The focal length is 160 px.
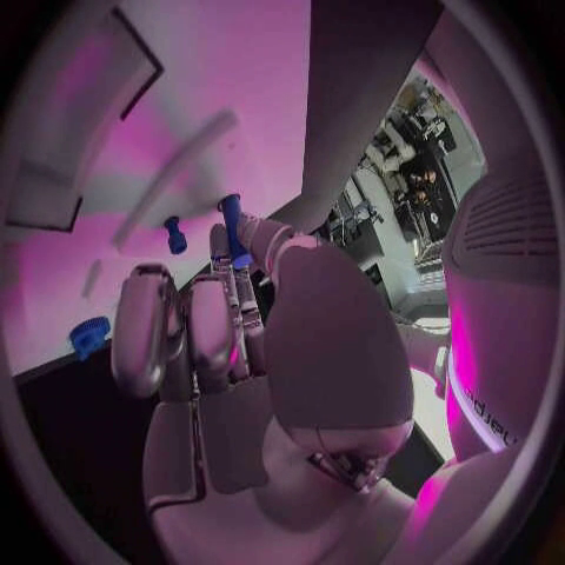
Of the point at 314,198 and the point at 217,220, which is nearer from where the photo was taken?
the point at 217,220

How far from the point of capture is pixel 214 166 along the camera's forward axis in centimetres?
8.7

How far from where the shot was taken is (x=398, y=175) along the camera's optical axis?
6.010 ft

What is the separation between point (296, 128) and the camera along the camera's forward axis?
100 millimetres

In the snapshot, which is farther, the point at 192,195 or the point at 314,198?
the point at 314,198

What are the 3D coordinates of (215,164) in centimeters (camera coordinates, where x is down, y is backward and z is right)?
(-6.1, -8.6, -4.0)

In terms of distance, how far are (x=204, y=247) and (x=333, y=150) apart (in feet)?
0.60

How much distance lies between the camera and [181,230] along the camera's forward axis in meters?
0.12

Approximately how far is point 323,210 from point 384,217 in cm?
278.2

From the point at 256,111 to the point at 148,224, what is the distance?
8.9cm

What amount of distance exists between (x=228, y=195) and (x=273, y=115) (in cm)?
6.2

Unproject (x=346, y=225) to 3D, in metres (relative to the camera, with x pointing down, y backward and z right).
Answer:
(-0.446, -1.428, 0.670)

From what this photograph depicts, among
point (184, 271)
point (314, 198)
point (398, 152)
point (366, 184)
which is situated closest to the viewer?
point (184, 271)

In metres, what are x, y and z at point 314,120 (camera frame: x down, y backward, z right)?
(-0.107, -0.103, 0.030)

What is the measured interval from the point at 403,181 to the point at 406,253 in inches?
44.74

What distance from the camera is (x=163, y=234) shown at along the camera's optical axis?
0.10m

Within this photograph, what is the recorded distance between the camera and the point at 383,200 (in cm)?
232.6

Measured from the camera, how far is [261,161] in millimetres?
114

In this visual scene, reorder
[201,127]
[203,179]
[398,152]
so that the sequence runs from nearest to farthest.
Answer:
1. [201,127]
2. [203,179]
3. [398,152]

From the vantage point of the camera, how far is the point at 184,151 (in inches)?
2.51

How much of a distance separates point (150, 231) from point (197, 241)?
6.3cm

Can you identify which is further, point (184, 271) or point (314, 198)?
point (314, 198)

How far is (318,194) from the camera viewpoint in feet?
0.91
